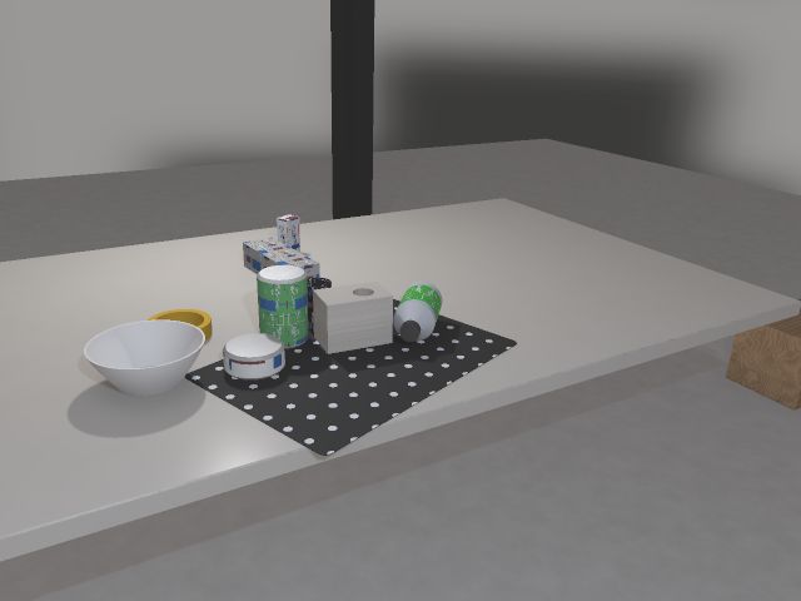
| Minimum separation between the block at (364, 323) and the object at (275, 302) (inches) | 0.3 in |
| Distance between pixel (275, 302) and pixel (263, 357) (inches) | 4.0 in |
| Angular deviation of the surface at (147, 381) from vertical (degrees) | 32° |
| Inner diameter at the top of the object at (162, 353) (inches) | 5.7 in |
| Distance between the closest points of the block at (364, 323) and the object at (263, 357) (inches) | 2.6 in |
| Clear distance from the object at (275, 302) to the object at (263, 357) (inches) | 0.7 in |
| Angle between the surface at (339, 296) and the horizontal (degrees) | 0° |
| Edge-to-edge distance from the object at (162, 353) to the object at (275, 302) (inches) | 4.0 in |
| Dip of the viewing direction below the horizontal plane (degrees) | 22° |
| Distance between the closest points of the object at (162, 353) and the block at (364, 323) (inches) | 6.8 in |
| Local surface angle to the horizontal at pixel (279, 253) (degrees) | 0° |
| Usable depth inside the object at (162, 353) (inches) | 2.1 in |
